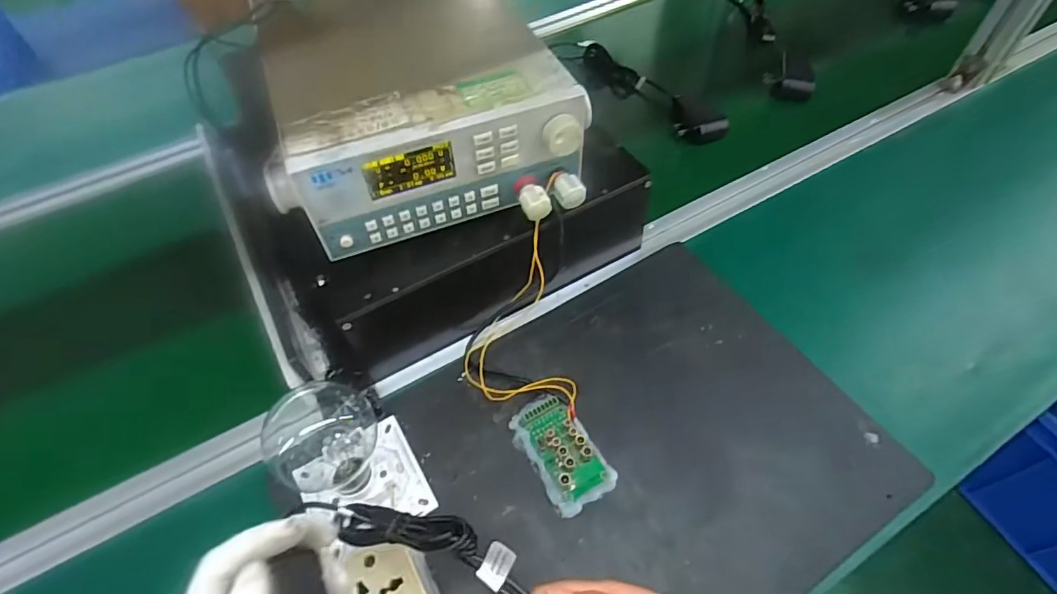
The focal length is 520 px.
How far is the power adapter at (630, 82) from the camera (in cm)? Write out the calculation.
Edge pixels: (554, 42), (721, 138)
Real span ~ 27.1 cm
Apparent span = sqrt((721 - 554)**2 + (138 - 42)**2) = 193 px
Depth = focal length * real span / apparent span = 520 * 27.1 / 193 = 73.0 cm
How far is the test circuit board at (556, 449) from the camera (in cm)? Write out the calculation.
Edge pixels: (526, 404), (593, 501)
Real span ~ 9.4 cm
Apparent span = sqrt((593 - 526)**2 + (501 - 404)**2) = 118 px
Depth = focal length * real span / apparent span = 520 * 9.4 / 118 = 41.4 cm
